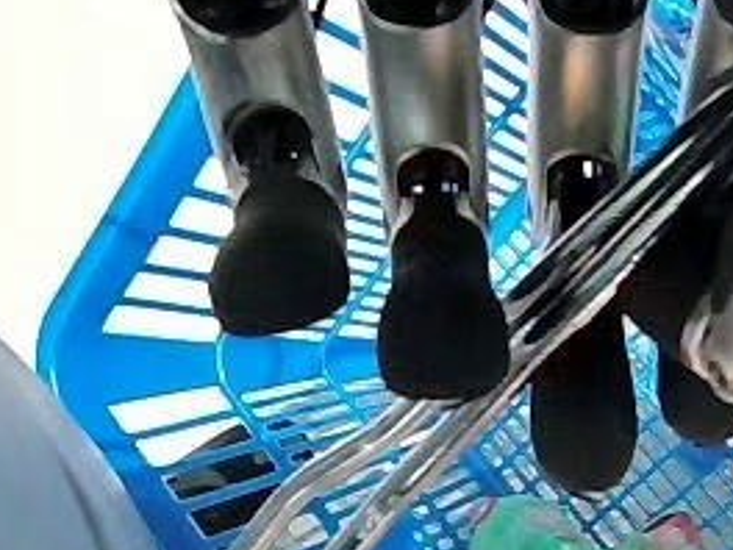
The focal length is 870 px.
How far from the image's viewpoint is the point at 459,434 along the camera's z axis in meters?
0.14

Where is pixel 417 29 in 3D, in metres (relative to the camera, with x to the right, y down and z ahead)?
(0.008, -0.035, 0.133)

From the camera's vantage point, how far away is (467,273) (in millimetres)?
124

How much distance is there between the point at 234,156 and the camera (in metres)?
0.14

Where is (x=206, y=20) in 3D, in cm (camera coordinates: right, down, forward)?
(-2.1, -3.4, 12.8)

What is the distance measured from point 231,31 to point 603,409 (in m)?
0.08

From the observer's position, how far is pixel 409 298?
121 mm

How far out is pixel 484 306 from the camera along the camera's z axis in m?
0.12

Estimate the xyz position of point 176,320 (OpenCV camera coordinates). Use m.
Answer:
(-0.077, 0.020, 0.361)

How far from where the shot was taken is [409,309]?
0.12 meters

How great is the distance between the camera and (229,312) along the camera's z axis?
12.9 cm

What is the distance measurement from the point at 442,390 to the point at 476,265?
2.5 centimetres

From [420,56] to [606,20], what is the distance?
28 millimetres

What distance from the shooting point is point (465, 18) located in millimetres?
134

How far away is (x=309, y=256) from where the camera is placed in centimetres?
12.9
